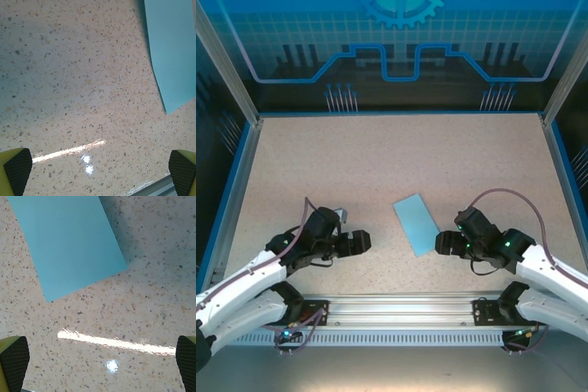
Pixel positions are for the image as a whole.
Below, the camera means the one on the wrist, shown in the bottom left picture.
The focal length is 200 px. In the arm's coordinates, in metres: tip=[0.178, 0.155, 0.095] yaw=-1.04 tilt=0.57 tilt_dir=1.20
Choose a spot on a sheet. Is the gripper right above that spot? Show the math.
Sheet: at (55, 220)
Where the gripper would land: (138, 309)
Gap right in the image ≈ -0.075 m
Gap up in the image ≈ 0.082 m
Image right, in the arm's axes = (cos(yaw), sin(yaw)) = (cos(-1.04), sin(-1.04)) = (0.506, -0.862)
Image up, in the arm's axes = (-sin(yaw), cos(yaw)) = (0.862, 0.506)
Move = gap right × image right + gap up × image up = -0.075 × (0.506, -0.862) + 0.082 × (0.862, 0.506) = (0.033, 0.106) m
Goal = tip + move = (0.178, 0.155) + (0.033, 0.106) = (0.211, 0.261) m
Distance to move = √(0.033² + 0.106²) = 0.111 m
Lined up (within 0.02 m)? 0.111 ≥ 0.02, so no
